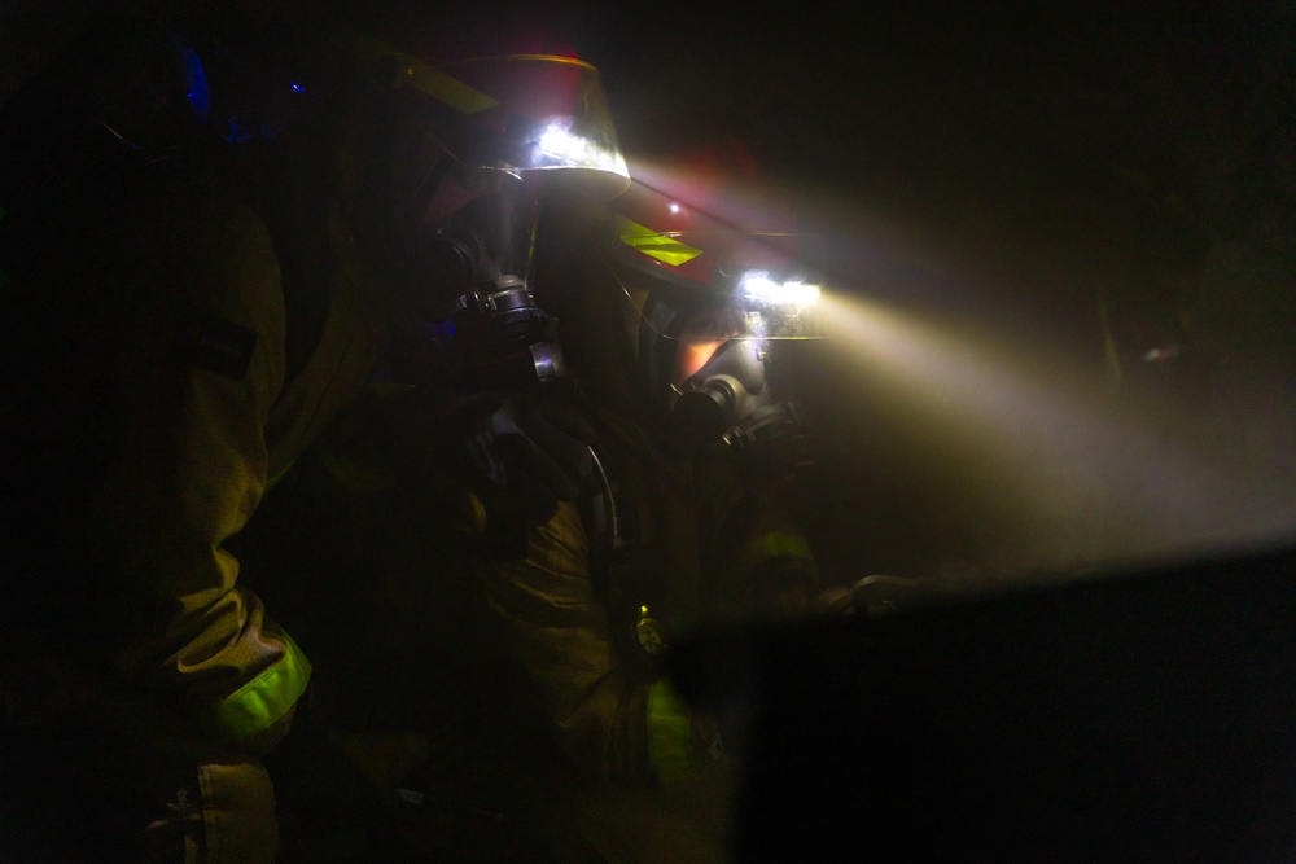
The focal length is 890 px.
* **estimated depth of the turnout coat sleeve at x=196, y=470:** 945 mm.
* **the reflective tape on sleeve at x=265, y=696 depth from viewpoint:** 977 mm.
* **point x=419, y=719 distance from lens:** 1174 mm.
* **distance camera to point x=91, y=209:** 985 mm.
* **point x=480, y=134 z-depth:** 1246 mm.
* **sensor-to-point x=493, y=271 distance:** 1217 mm.
